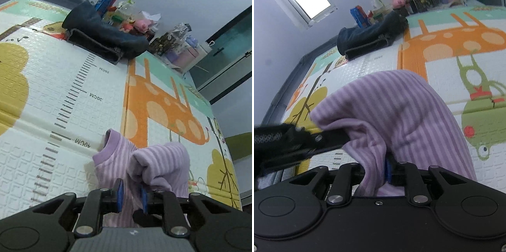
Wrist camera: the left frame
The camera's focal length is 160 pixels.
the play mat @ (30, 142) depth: 20.0 cm
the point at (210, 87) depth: 188.6 cm
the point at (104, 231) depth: 5.4 cm
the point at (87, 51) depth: 40.3 cm
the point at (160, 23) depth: 71.6 cm
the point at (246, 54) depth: 152.0 cm
